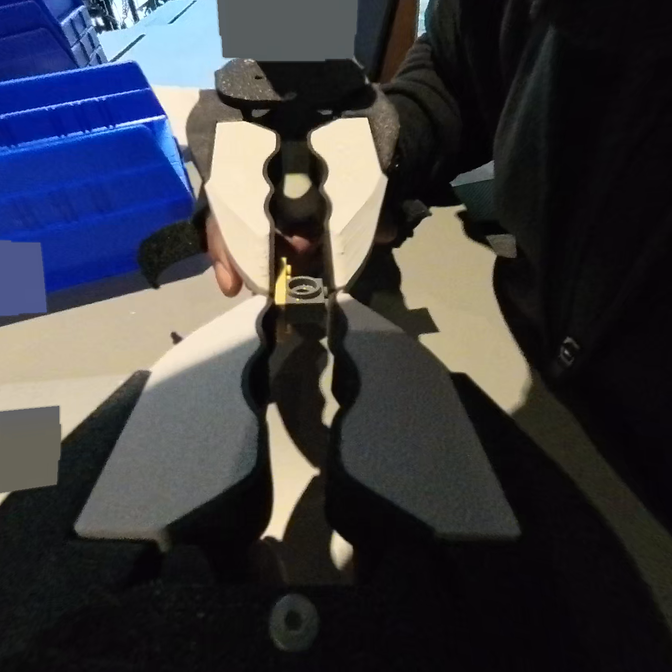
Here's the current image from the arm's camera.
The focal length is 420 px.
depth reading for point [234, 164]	16.6 centimeters
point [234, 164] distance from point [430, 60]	25.9 centimeters
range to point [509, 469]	7.5 centimeters
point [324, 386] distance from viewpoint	23.1 centimeters
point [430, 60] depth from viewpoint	34.3 centimeters
